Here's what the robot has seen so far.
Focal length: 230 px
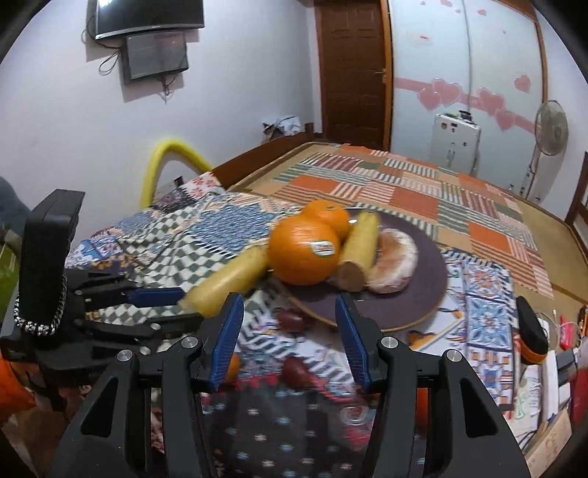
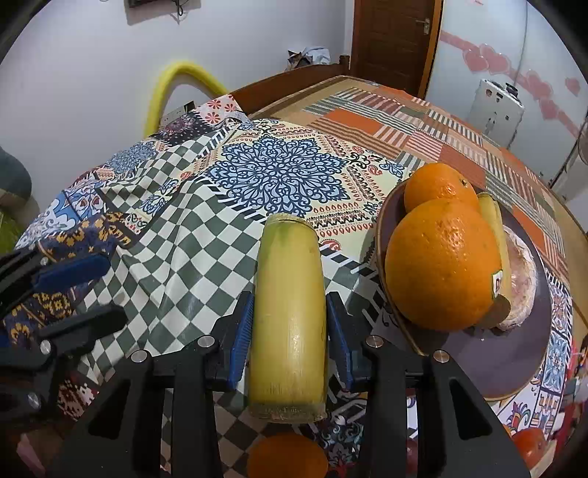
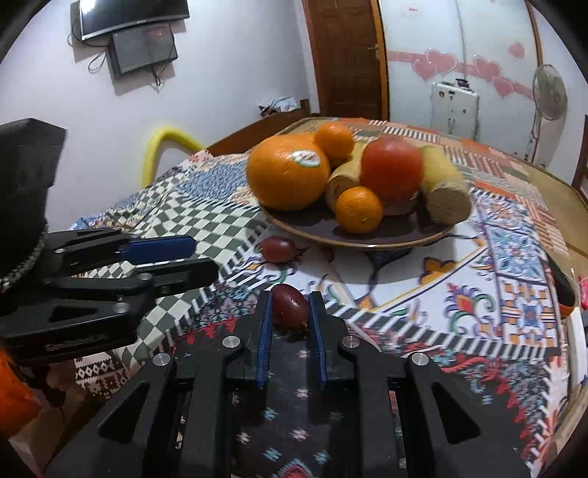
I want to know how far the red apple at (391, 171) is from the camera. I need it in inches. The distance from the camera to the red apple at (391, 171) is 5.3 inches.
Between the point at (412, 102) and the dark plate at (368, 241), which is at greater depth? Between the point at (412, 102) and the dark plate at (368, 241), the object deeper in the scene is the point at (412, 102).
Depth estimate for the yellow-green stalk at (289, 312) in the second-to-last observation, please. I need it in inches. The yellow-green stalk at (289, 312) in the second-to-last observation has a depth from the camera of 3.9 inches.
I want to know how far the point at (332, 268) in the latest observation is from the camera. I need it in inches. The image puts the point at (332, 268) in the latest observation at a depth of 6.2 inches.
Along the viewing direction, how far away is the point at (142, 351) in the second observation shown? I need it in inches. Along the camera's viewing axis, the point at (142, 351) in the second observation shown is 2.6 inches out.
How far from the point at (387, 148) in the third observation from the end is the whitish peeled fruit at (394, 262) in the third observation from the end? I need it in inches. The vector from the whitish peeled fruit at (394, 262) in the third observation from the end to the point at (387, 148) in the third observation from the end has a length of 80.6 inches.
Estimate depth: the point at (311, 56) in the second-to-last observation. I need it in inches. The point at (311, 56) in the second-to-last observation appears at a camera distance of 50.1 inches.
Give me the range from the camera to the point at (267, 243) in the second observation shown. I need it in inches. The z-distance from the camera to the point at (267, 243) in the second observation shown is 5.0 inches.
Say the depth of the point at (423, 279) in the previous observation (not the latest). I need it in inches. The point at (423, 279) in the previous observation (not the latest) sits 3.1 inches from the camera.
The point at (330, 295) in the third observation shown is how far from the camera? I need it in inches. From the lens, the point at (330, 295) in the third observation shown is about 5.5 inches away.
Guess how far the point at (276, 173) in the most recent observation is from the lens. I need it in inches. The camera depth at the point at (276, 173) in the most recent observation is 6.1 inches.
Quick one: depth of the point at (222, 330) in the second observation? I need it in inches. From where the picture was taken, the point at (222, 330) in the second observation is about 3.4 inches away.
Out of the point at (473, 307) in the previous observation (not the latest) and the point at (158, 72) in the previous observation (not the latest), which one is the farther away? When the point at (473, 307) in the previous observation (not the latest) and the point at (158, 72) in the previous observation (not the latest) are compared by camera distance, the farther is the point at (158, 72) in the previous observation (not the latest).
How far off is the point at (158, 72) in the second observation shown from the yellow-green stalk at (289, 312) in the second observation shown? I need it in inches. The real-world distance between the yellow-green stalk at (289, 312) in the second observation shown and the point at (158, 72) in the second observation shown is approximately 48.9 inches.
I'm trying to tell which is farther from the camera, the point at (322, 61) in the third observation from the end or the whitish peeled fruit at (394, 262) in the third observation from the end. Between the point at (322, 61) in the third observation from the end and the whitish peeled fruit at (394, 262) in the third observation from the end, the object deeper in the scene is the point at (322, 61) in the third observation from the end.
